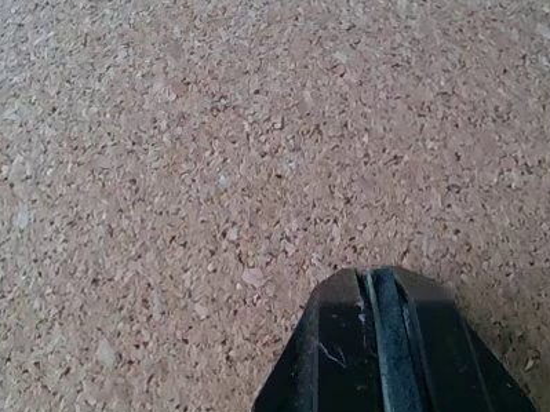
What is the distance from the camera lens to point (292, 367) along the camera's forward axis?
0.238 ft

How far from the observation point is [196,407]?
0.102m

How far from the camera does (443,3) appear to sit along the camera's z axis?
0.436 feet

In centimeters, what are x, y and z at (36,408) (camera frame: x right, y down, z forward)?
(-4.7, 4.0, 10.8)

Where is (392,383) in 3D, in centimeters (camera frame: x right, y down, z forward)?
(1.4, 2.2, 6.4)

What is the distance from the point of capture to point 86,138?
13.3 cm

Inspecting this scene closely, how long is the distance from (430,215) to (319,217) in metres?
0.023

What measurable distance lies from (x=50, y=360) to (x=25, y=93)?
2.70 inches

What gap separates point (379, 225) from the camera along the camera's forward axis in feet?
0.366

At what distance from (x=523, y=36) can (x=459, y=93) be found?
0.072ft

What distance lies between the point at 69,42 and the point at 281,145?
0.214 ft

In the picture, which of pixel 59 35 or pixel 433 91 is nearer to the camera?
pixel 433 91

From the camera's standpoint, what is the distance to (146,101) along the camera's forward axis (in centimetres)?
13.5

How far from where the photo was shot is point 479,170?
113 mm

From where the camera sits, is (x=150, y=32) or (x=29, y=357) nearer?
(x=29, y=357)

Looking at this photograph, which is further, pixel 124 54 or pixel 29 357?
pixel 124 54

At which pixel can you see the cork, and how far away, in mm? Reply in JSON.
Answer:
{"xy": [377, 194], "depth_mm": 115}

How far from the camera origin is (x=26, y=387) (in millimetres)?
110
